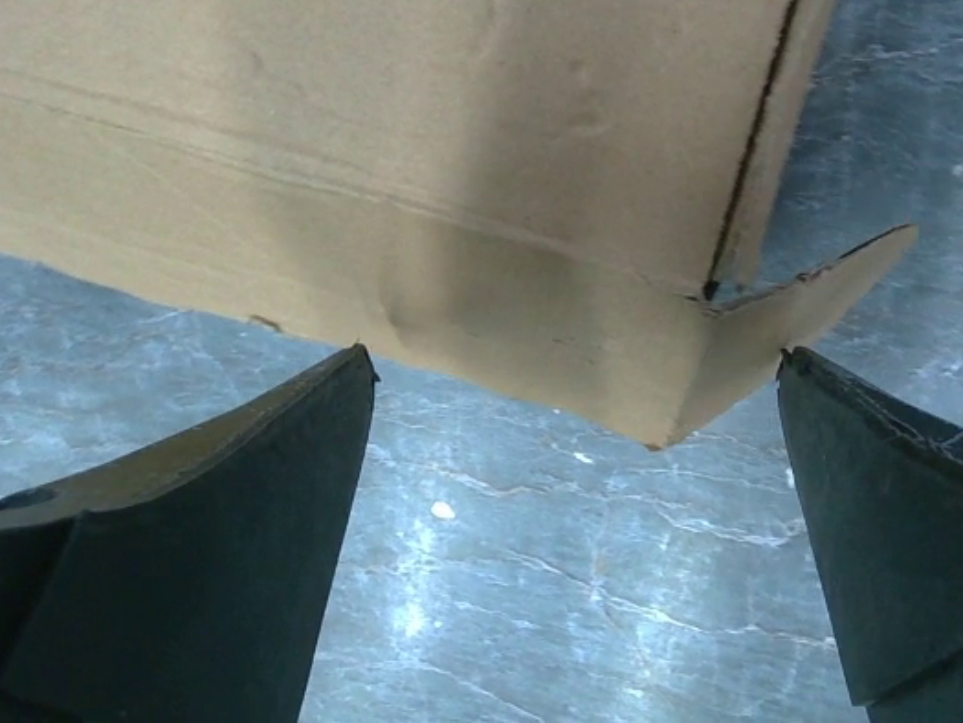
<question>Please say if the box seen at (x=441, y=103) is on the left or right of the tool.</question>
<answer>Left.</answer>
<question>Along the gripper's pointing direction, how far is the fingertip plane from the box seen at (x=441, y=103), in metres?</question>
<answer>Looks like 0.013 m.</answer>
